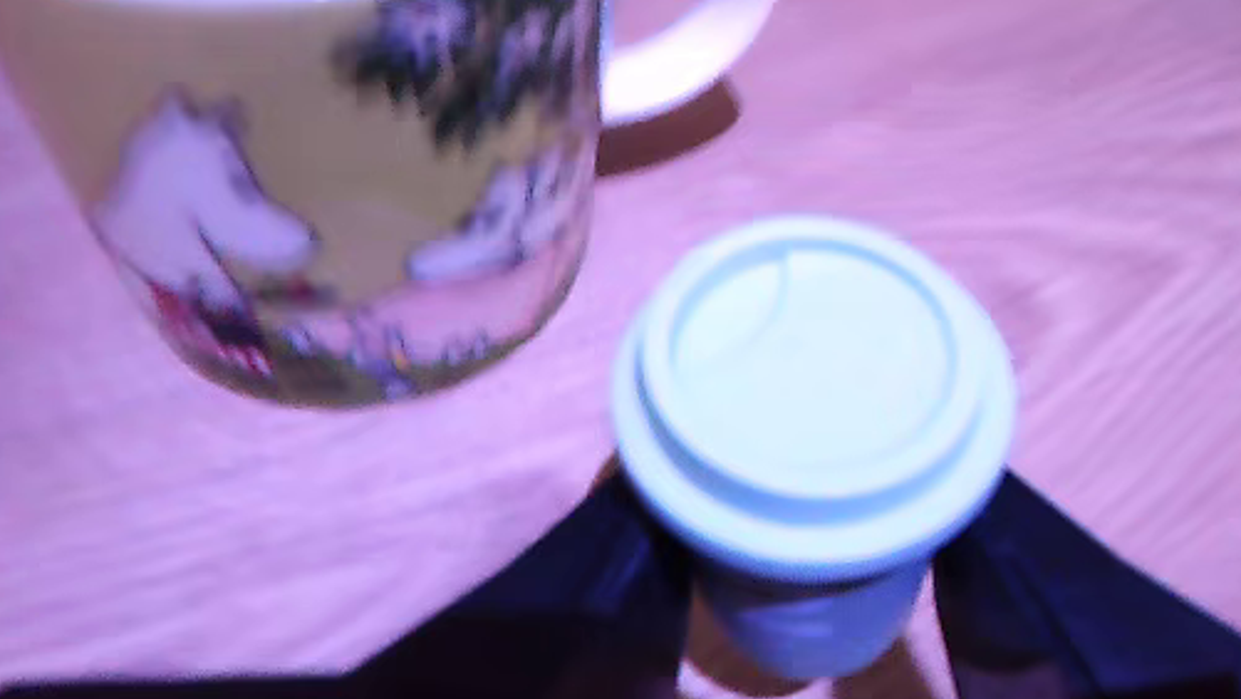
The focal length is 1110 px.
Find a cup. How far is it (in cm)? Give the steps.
Location: (816, 387)
Opposite edges: (699, 580), (915, 250)
Span in pixels = √((915 - 699)² + (580 - 250)²) = 394 px
Real span ≈ 3.7 cm
Depth = focal length × real span / span in pixels = 1110 × 3.7 / 394 = 10.4 cm
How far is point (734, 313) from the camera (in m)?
0.106
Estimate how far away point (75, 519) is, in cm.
15.0
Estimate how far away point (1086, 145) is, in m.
0.228
